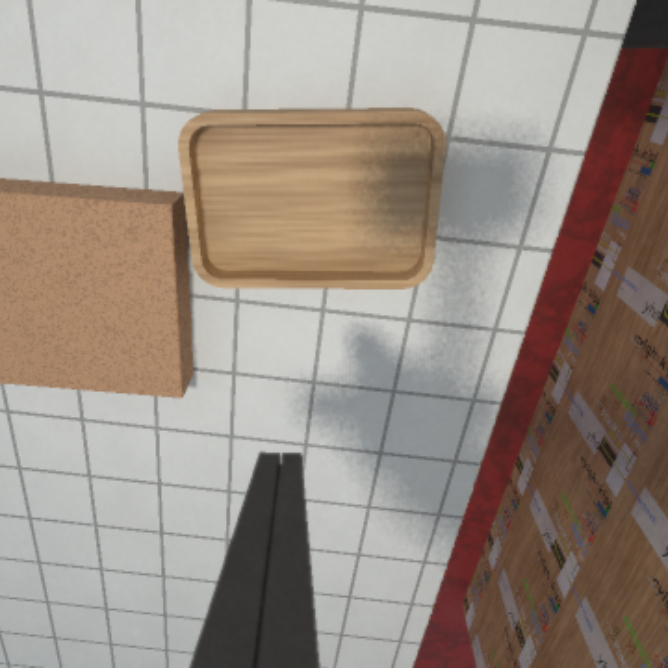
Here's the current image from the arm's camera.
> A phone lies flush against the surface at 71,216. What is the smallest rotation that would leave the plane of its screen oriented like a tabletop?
0 deg
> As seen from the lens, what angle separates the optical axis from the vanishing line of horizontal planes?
62 deg
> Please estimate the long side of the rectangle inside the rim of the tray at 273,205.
13 cm
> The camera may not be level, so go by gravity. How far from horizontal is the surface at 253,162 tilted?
0 deg
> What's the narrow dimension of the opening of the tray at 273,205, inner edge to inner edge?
9 cm
